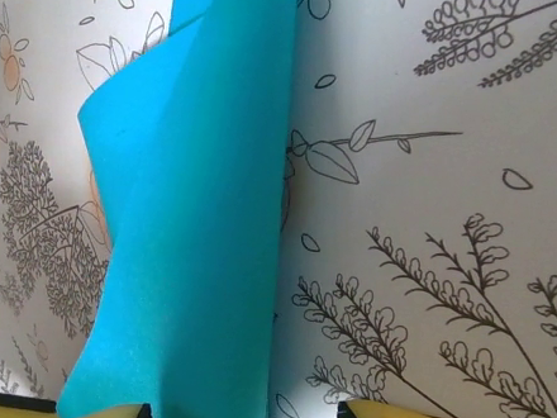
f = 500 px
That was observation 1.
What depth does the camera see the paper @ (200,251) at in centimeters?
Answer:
roughly 8 centimeters
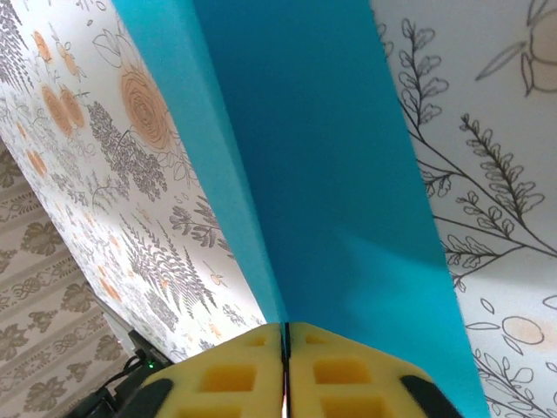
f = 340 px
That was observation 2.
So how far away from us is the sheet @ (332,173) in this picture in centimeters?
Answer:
roughly 9 centimeters
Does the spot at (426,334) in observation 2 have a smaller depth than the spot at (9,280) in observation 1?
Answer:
yes
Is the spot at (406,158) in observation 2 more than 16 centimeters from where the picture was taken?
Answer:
no
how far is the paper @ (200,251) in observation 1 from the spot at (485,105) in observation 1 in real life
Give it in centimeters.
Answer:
roughly 5 centimeters
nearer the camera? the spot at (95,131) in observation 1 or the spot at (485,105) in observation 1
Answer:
the spot at (485,105) in observation 1
